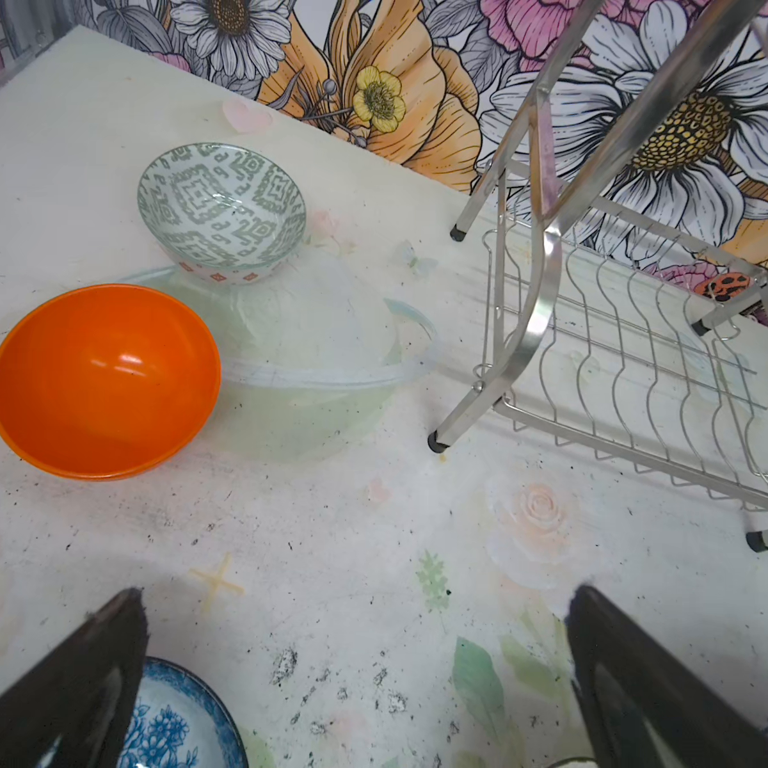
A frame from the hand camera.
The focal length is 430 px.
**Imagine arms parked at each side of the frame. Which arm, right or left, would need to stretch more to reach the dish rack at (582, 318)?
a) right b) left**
b

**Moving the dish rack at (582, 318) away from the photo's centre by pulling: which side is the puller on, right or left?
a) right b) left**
a

